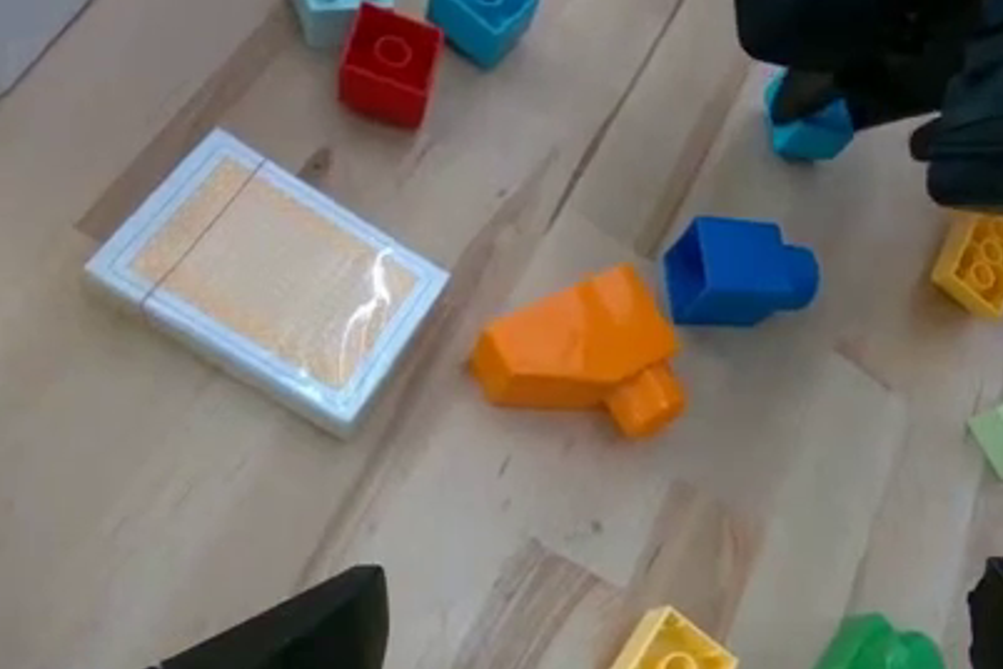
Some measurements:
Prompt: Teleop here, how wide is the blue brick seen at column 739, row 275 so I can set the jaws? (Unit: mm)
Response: 41 mm

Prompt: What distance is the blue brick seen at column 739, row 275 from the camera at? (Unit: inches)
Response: 12.2 in

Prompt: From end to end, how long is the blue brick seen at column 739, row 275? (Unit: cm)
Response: 6.2 cm

